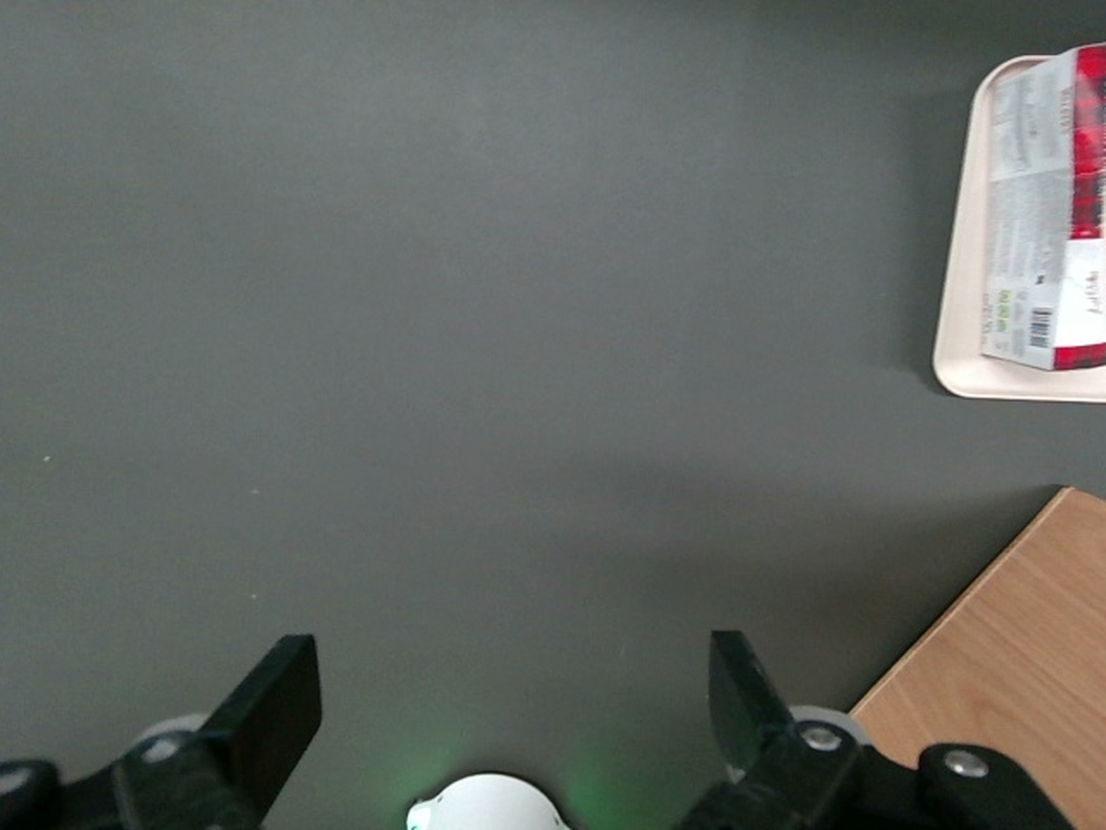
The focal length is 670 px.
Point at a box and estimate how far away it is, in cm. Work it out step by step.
Location: (1046, 246)
Edge pixels: (1043, 61), (1043, 369)
Size in the image = 369 − 61 = 308 px
Actual size ≈ 22.5 cm
Depth = focal length × actual size / size in the image = 670 × 22.5 / 308 = 48.9 cm
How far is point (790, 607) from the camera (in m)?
0.634
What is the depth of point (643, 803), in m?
0.693
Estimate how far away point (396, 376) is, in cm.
60.9
